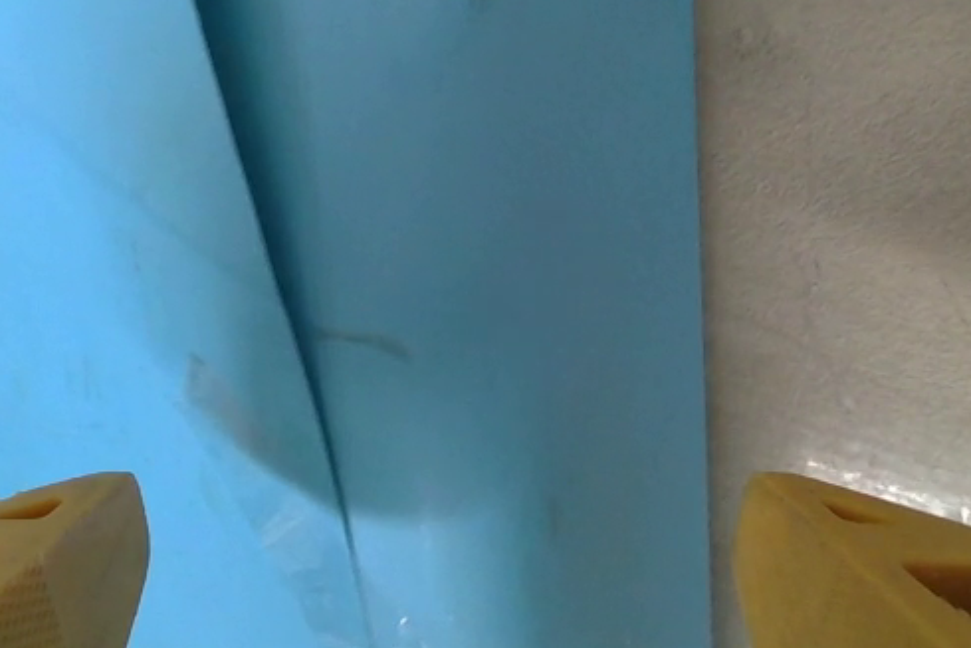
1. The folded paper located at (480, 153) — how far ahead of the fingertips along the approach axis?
That'd be 1.6 centimetres.
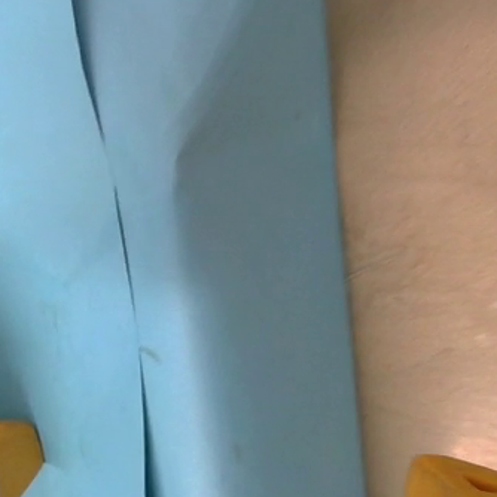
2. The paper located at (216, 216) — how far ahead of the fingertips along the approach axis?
That'd be 5.1 centimetres.
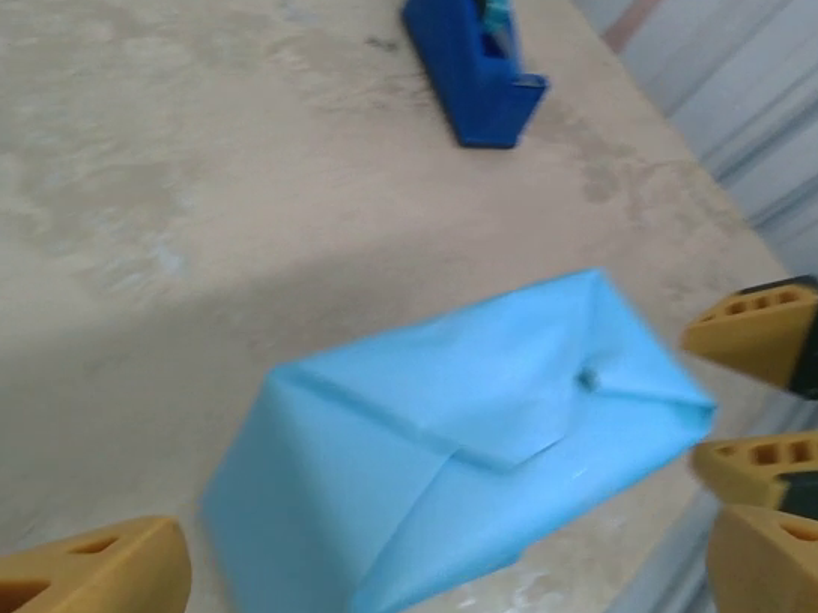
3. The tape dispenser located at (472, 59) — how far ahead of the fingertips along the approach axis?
That'd be 42.2 centimetres.
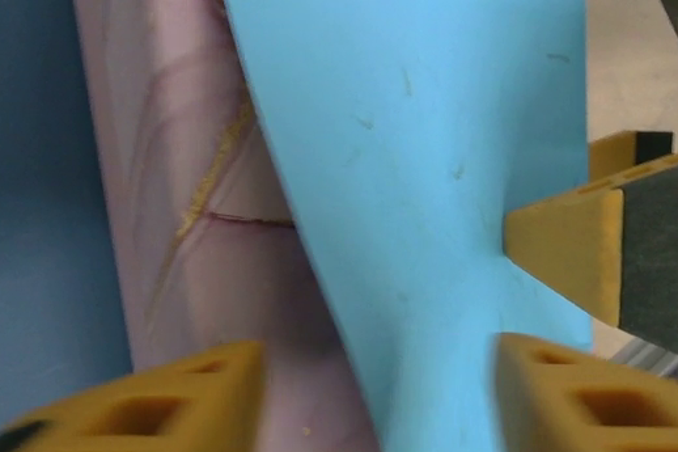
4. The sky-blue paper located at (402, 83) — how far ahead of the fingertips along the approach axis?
That'd be 5.5 centimetres.
